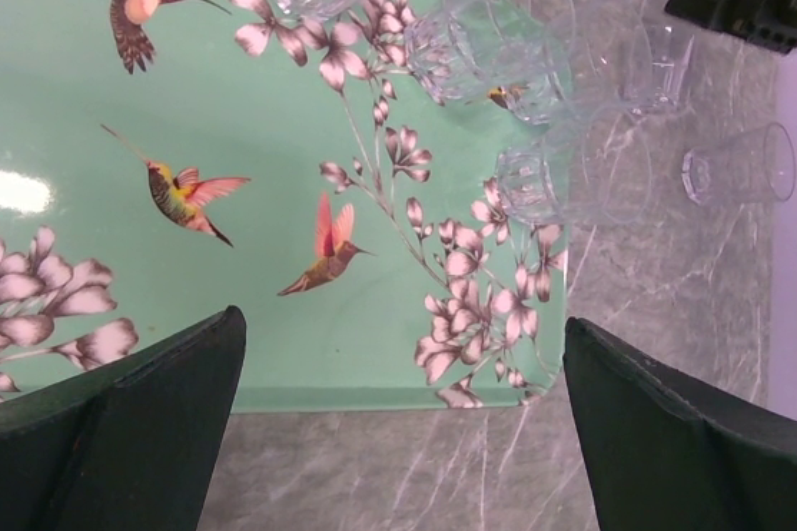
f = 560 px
<question>How far left or right of the fingertips is the tray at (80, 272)?</question>
<answer>Left by 15.8 cm.</answer>
<question>The tray: how far in front of the fingers, along the direction the hand points?</question>
<answer>8.0 cm.</answer>
